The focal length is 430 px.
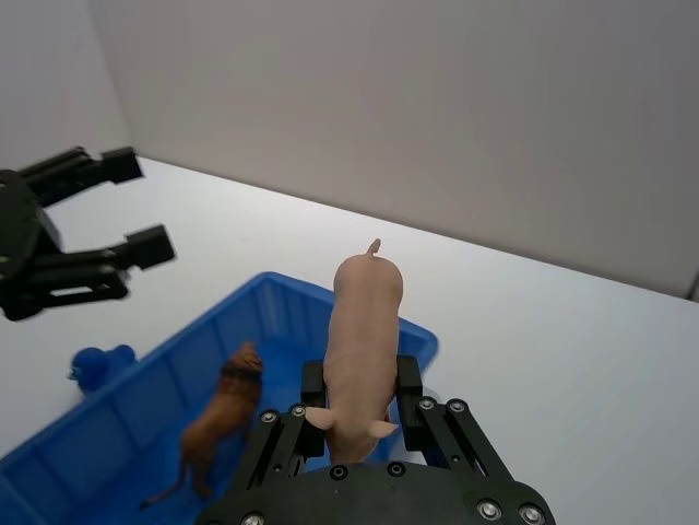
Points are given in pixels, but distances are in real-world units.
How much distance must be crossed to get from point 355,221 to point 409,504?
0.518 m

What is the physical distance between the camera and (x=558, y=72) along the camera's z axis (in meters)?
0.416

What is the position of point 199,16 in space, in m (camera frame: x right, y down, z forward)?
(-0.216, -0.359, 0.622)

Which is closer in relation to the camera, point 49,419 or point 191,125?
point 49,419

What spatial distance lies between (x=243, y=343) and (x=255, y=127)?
0.406 metres

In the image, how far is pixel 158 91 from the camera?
75.8 centimetres

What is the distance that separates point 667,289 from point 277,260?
43.9cm

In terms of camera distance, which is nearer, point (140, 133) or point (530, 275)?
point (530, 275)

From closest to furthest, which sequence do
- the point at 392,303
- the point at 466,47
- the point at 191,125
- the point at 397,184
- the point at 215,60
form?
the point at 392,303
the point at 466,47
the point at 397,184
the point at 215,60
the point at 191,125

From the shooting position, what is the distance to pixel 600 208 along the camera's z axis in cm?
45.5

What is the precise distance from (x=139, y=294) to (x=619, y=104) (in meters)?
0.541

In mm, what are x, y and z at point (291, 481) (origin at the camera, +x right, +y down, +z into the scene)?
(-14, 55, 109)

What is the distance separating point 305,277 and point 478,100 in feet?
0.915

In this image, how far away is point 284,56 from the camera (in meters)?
0.577

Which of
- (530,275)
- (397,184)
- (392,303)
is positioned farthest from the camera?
(397,184)

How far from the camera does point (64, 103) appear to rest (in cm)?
74.7

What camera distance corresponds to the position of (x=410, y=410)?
154 mm

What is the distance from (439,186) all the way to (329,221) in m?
0.161

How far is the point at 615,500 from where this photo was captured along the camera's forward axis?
0.284 meters

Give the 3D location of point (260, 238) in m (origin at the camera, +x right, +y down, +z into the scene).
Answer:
(-0.118, -0.033, 0.585)

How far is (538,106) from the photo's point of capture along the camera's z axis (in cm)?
44.0

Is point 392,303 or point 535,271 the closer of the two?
point 392,303

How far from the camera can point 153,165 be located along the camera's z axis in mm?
822
